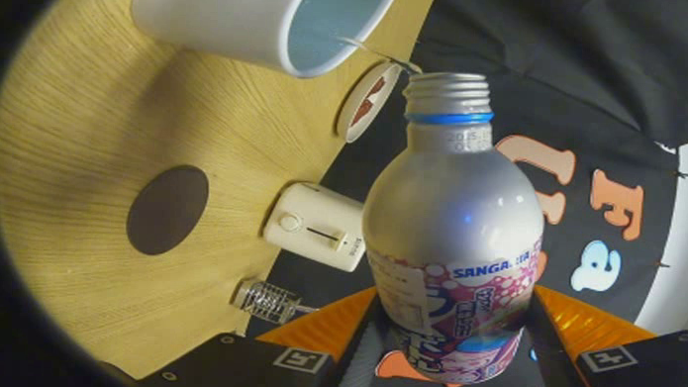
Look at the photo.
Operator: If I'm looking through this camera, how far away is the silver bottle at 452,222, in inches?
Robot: 3.5
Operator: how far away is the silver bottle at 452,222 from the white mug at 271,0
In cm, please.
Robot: 9.6
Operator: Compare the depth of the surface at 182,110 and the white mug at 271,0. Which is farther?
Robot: surface at 182,110
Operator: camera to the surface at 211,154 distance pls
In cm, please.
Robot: 26.6
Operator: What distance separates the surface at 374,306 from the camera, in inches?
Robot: 5.1
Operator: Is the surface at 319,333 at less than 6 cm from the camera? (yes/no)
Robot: no
